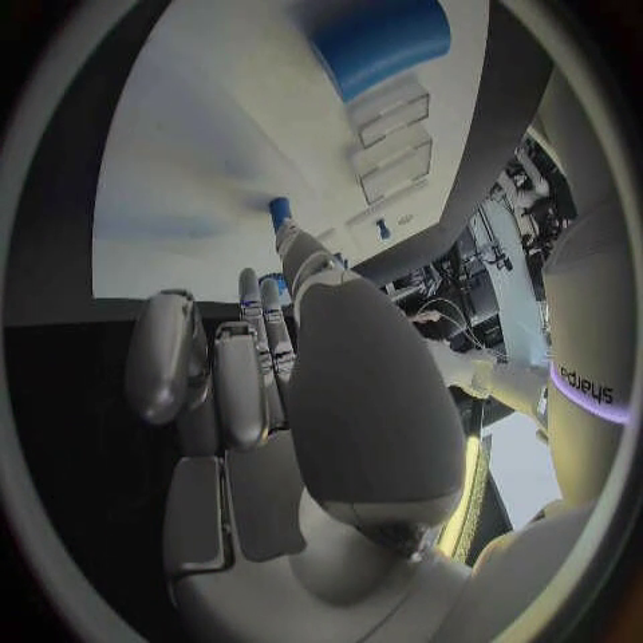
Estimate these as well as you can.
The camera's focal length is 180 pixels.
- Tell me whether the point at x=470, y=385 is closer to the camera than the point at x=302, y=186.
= Nope
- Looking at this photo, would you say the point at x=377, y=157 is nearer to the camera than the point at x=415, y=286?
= Yep
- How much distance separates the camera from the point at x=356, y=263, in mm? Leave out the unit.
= 361
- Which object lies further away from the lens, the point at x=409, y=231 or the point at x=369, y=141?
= point at x=409, y=231
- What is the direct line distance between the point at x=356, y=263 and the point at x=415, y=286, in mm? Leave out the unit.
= 1514
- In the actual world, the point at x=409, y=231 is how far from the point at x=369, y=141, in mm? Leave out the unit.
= 231
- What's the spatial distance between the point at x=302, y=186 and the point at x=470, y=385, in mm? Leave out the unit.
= 557
